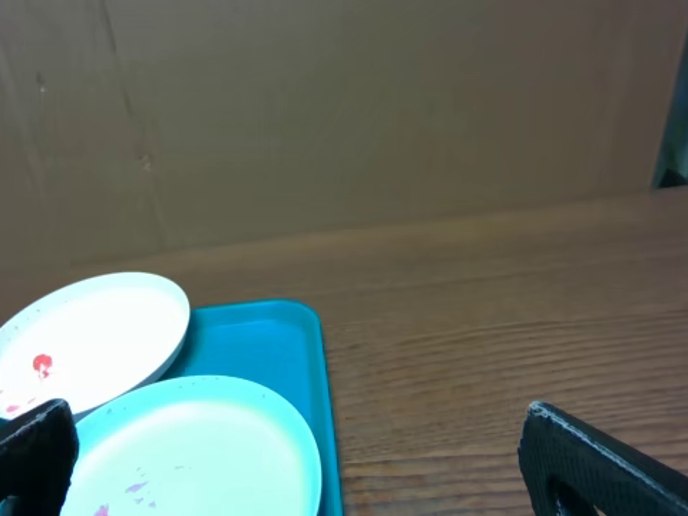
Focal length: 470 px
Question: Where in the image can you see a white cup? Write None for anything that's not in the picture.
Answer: None

Question: Locate a white plate with one point. Write None for anything that's not in the picture.
Answer: (x=80, y=341)

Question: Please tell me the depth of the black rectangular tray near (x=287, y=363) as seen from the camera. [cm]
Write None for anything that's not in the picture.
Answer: None

Question: Give the depth of the tray near (x=257, y=337) relative to the camera. [cm]
Write None for anything that's not in the picture.
Answer: The camera is separated from the tray near (x=257, y=337) by 42.2 centimetres.

Question: Is the mint plate near (x=192, y=445) located more distant from the camera compared to the surface at (x=141, y=66)? Write None for anything that's not in the picture.
Answer: no

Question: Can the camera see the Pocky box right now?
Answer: no

